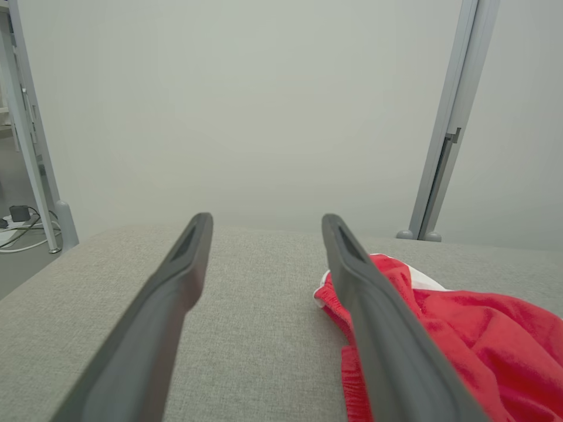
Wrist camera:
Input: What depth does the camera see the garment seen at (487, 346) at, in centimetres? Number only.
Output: 18
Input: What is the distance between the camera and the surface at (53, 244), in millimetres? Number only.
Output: 1041
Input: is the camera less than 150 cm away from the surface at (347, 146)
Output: yes
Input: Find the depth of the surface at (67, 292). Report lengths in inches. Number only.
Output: 13
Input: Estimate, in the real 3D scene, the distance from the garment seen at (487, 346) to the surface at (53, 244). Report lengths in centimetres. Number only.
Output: 130
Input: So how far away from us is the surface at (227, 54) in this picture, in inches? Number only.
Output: 24
